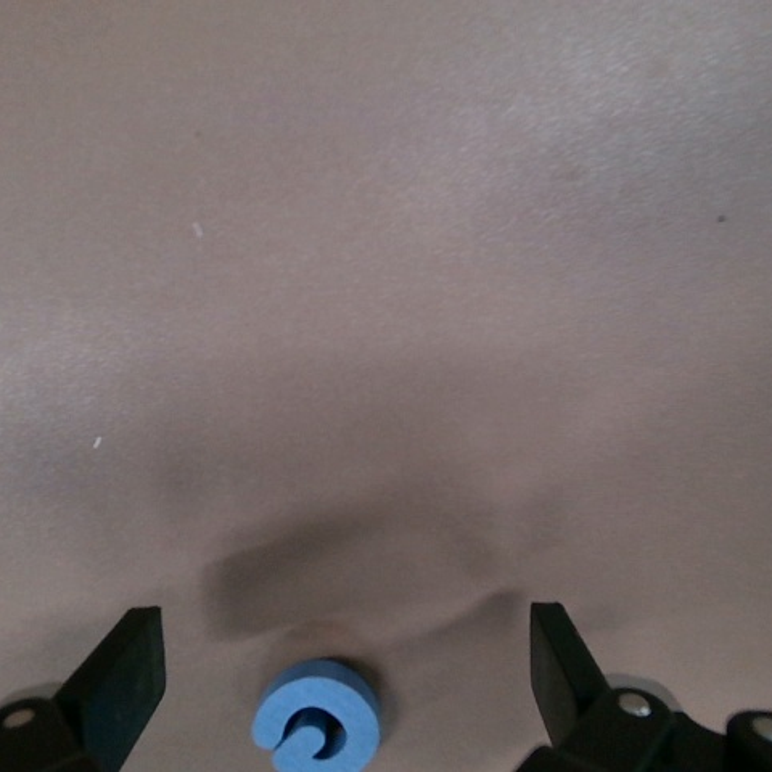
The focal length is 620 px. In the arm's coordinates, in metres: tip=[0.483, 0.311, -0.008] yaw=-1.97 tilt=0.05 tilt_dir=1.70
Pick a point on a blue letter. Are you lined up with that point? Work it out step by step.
Blue letter: pixel (319, 716)
Where the gripper would land: (346, 615)
Offset right in the picture: about -0.006 m
Offset up in the picture: about -0.023 m
Picture right, in the arm's axes = (cos(yaw), sin(yaw)) = (cos(-1.97), sin(-1.97)) = (-0.389, -0.921)
Picture up, in the arm's axes = (-sin(yaw), cos(yaw)) = (0.921, -0.389)
Move = offset right * picture right + offset up * picture up = -0.006 * (-0.389, -0.921) + (-0.023) * (0.921, -0.389) = (-0.019, 0.014) m
New position = tip + move = (0.483, 0.311) + (-0.019, 0.014) = (0.464, 0.325) m
Distance to move = sqrt((-0.019)^2 + 0.014^2) = 0.024 m
Lined up (within 0.02 m)? 0.024 >= 0.02, so no
